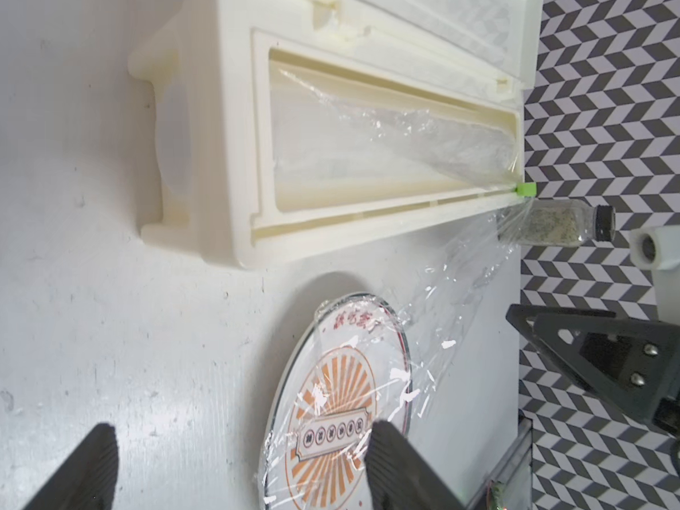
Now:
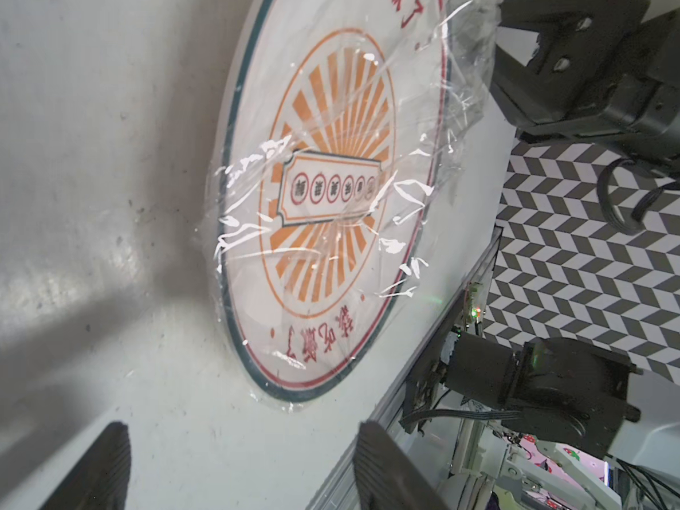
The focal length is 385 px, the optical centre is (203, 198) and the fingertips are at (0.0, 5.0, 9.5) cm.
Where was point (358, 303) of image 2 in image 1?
[357, 508]
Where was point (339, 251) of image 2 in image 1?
[339, 472]
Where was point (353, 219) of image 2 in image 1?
[348, 447]
